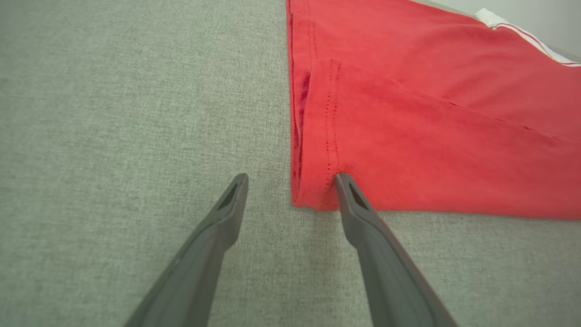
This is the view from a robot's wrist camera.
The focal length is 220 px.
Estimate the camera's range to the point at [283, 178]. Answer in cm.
11.1

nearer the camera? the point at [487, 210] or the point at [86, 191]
point at [86, 191]

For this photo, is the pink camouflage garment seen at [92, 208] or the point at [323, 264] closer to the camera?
no pink camouflage garment visible

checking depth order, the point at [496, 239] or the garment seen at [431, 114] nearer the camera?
point at [496, 239]

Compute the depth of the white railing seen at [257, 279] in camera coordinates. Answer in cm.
white railing not visible

